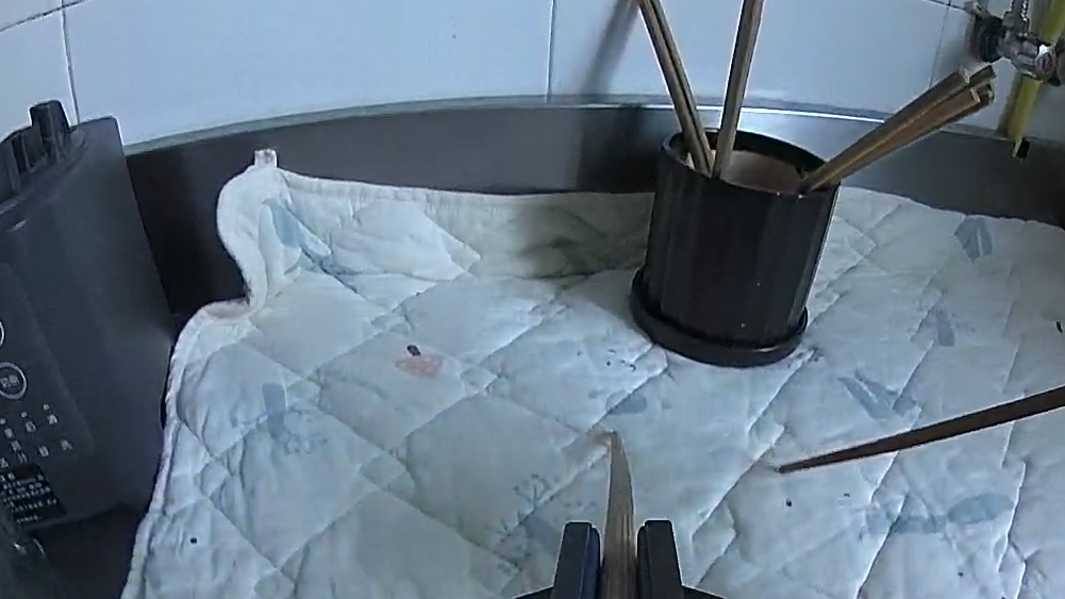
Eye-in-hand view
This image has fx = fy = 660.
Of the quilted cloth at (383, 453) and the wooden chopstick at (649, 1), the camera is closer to the quilted cloth.
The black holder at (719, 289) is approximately 9.8 centimetres in width.
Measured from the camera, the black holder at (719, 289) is 36.0 centimetres away.
